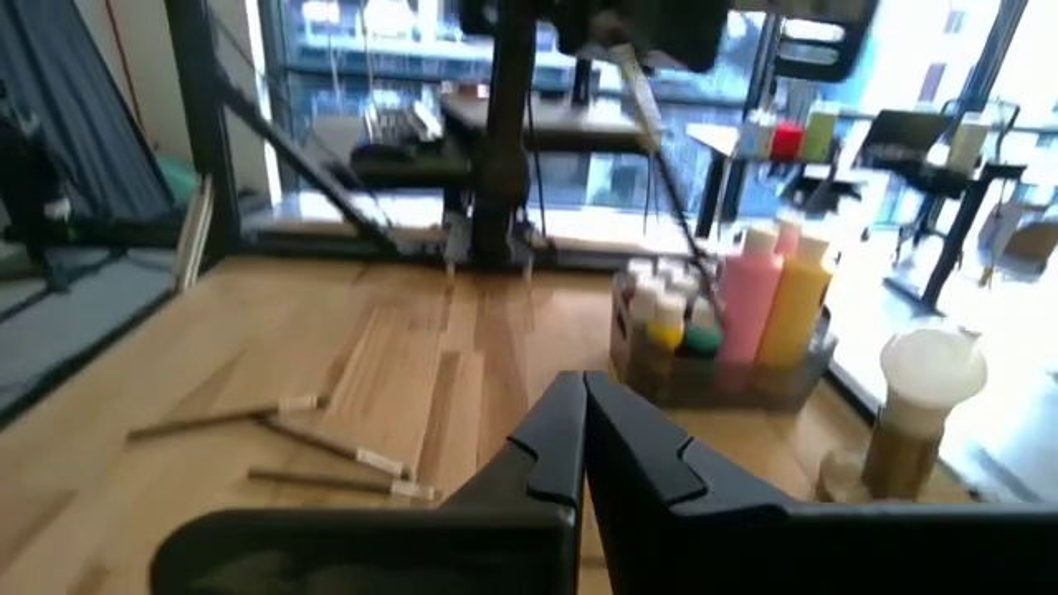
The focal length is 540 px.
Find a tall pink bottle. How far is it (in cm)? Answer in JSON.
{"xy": [751, 275], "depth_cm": 47.3}
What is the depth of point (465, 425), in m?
0.455
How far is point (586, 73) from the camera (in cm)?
153.2
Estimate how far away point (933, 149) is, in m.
2.482
